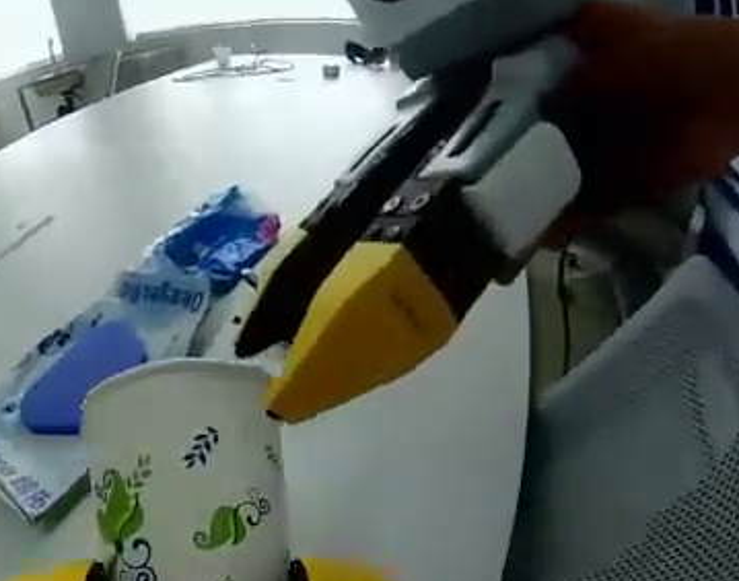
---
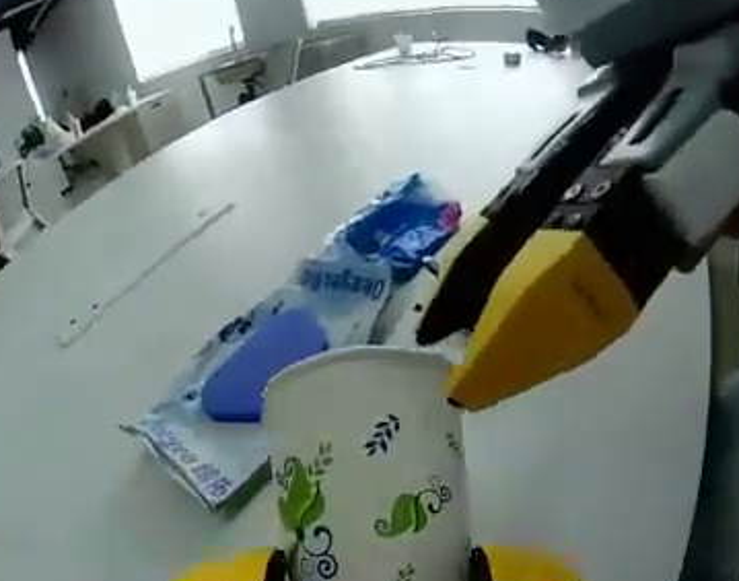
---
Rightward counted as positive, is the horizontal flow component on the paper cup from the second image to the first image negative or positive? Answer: negative
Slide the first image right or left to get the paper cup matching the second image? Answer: right
